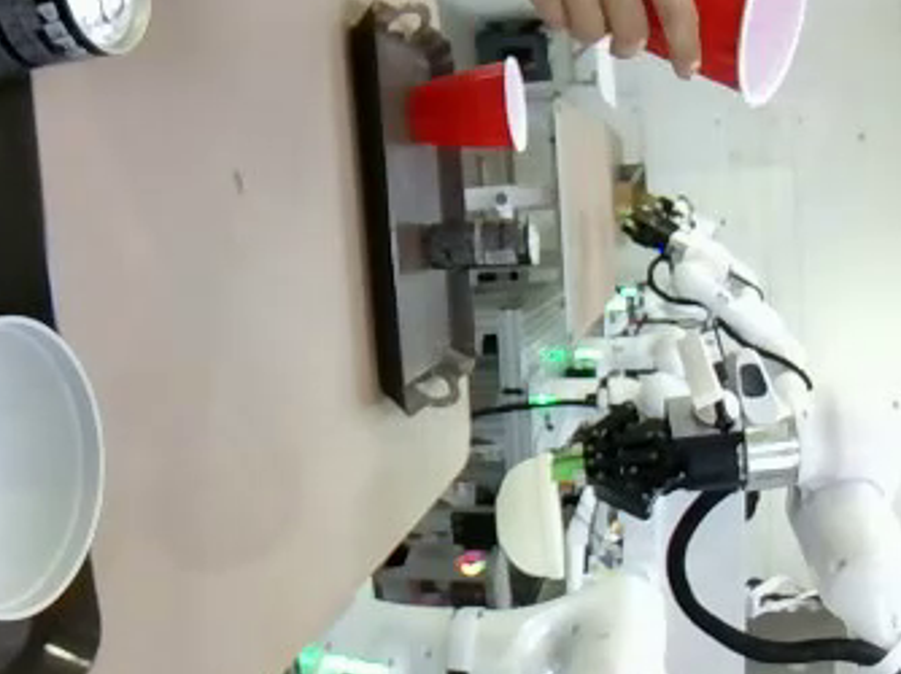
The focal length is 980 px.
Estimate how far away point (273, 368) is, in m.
0.705
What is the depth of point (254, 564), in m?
0.661
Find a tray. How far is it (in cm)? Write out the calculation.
Position in the image: (438, 335)
Edges: (396, 10), (431, 405)
Size in the image = √((431 - 396)² + (405 - 10)²) = 397 px
True size ≈ 39.2 cm
Distance from the camera = focal length × true size / size in the image = 980 × 39.2 / 397 = 96.8 cm
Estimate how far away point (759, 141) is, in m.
4.661
